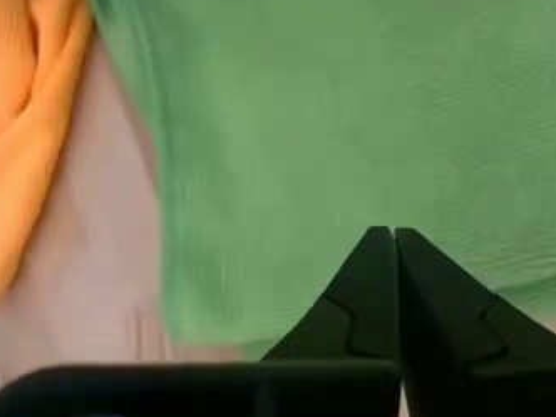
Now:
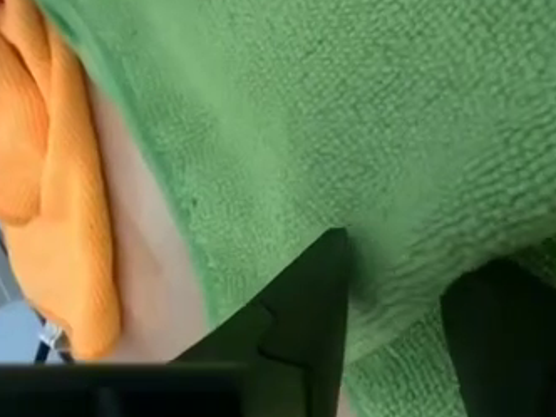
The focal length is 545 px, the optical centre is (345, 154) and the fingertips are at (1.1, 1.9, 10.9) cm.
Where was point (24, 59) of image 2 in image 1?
[36, 35]
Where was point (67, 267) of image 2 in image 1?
out of view
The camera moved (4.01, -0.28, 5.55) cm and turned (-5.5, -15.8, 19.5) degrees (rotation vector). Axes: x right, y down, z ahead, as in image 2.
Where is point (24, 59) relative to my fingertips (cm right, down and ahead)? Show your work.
Match in image 1: (36, 35)
Lens distortion: small
Corrected for the turn = (36, 35) rotated by (5.5, 15.8, -19.5) degrees = (179, 73)
Disparity in x = 179 - 24 = 155 px
Pixels from centre = 179 - 345 = -166 px
Depth = (focal length * move right - pixels from centre * move ahead) / disparity = (545 * 4.01 - (-166) * 5.55) / 155 = (2185.45 - (-921.3)) / 155 = 3106.75 / 155 = 20.0 cm
Right of the camera ~ -11.9 cm
Down from the camera ~ -3.6 cm
Offset = (right, down, depth) - fingertips = (-11.9, -3.6, 20.0) - (1.1, 1.9, 10.9) = (-13.0, -5.5, 9.1) cm
Between the fingers? no
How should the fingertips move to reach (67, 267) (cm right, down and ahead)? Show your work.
Match in image 1: out of view, so can't triangulate
Depth by eye ~ 23.3 cm
Right of the camera = (x - centre x) * depth / focal length = (67 - 345) * 23.3 / 545 = -11.9 cm
Down from the camera = (y - centre y) * depth / focal length = (267 - 154) * 23.3 / 545 = 4.8 cm
Offset = (right, down, depth) - fingertips = (-11.9, 4.8, 23.3) - (1.1, 1.9, 10.9) = (-13.0, 2.9, 12.4) cm
Between the fingers? no
